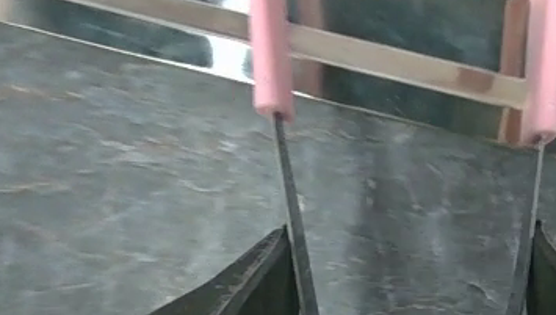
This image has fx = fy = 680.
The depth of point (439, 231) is 178 mm.
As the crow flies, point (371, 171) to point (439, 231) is 24 mm.
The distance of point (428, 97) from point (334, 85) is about 25 mm.
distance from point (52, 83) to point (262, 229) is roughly 71 mm
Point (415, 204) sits 180 mm from the camera.
